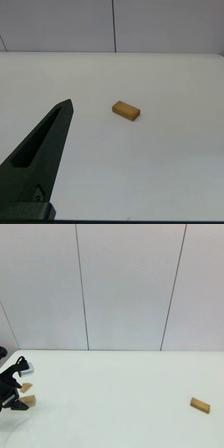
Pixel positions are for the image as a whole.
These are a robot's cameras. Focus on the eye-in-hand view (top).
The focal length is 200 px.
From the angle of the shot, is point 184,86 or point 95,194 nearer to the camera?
point 95,194

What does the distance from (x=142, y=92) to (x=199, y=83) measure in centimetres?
16.6

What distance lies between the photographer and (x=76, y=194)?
0.316 metres

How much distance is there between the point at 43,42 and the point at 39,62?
8.0 centimetres

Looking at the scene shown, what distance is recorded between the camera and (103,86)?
0.554 metres

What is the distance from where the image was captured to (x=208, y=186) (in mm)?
306

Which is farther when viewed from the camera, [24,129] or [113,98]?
[113,98]

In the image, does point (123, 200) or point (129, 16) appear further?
point (129, 16)

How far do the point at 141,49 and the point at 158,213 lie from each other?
21.57 inches

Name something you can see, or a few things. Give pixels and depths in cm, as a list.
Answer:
- rectangular block [126,110]: 44.1 cm

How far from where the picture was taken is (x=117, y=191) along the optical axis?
0.314m

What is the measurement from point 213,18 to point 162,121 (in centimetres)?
40.1

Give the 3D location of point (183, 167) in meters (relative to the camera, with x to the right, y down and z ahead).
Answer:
(0.124, 0.097, 0.336)

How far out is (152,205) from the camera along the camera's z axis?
0.954 feet

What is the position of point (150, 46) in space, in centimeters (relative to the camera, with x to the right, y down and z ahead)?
(13.2, -22.5, 67.8)

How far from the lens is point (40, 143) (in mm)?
95

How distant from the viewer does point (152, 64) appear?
25.12 inches

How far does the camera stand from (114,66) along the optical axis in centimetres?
64.5
